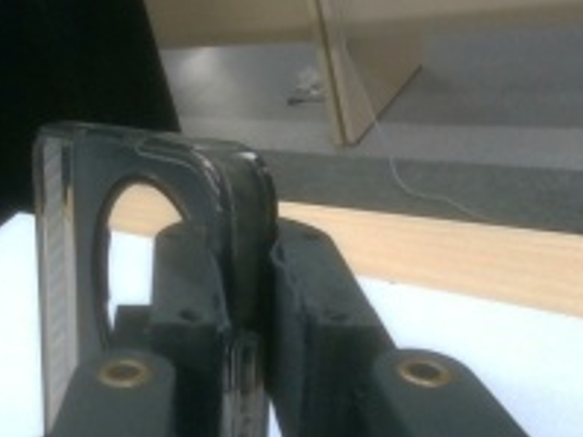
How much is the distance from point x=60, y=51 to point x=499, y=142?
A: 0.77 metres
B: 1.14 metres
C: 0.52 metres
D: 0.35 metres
B

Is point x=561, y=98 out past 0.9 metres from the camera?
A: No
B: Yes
B

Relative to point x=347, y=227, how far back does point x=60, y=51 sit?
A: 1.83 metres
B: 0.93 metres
B

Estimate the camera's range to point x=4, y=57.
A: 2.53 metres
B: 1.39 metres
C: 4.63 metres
B

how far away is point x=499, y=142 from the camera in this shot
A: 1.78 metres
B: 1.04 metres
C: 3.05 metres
A

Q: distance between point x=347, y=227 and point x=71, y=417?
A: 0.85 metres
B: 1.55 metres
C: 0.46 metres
C

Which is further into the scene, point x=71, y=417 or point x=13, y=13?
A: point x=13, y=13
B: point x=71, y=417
A

